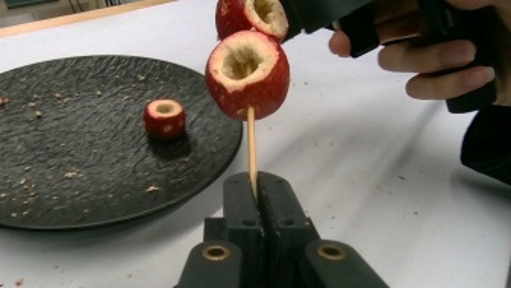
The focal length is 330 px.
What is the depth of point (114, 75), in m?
0.29
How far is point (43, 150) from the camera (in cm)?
21.9
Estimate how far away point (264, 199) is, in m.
0.09
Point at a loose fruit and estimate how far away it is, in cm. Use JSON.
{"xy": [164, 118], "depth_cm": 22.7}
